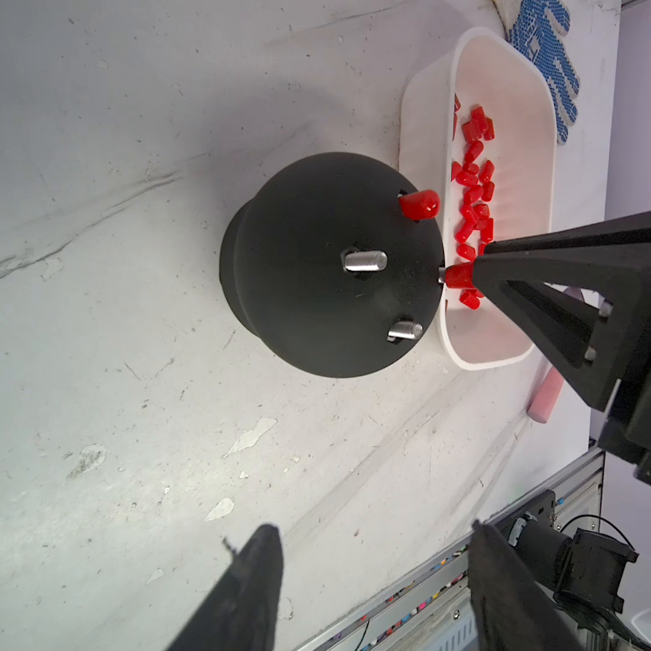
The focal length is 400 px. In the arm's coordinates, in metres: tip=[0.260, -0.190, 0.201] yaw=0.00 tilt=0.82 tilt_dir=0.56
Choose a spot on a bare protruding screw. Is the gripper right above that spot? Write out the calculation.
Bare protruding screw: at (362, 261)
Spot straight below the gripper: (168, 398)
Gap right in the picture ~ 0.048 m
Gap up in the picture ~ 0.070 m
Picture right, in the arm's axes = (cos(yaw), sin(yaw)) = (cos(0.00), sin(0.00)) = (1.000, 0.000)
Picture up, in the arm's axes = (-sin(yaw), cos(yaw)) = (0.000, 1.000)
Move = gap right * picture right + gap up * picture up = 0.048 * (1.000, 0.000) + 0.070 * (0.000, 1.000) = (0.048, 0.070) m
Goal = tip + move = (0.260, -0.190) + (0.048, 0.070) = (0.308, -0.120) m
Distance to move = sqrt(0.048**2 + 0.070**2) = 0.085 m
Lined up (within 0.02 m)? 0.085 >= 0.02, so no
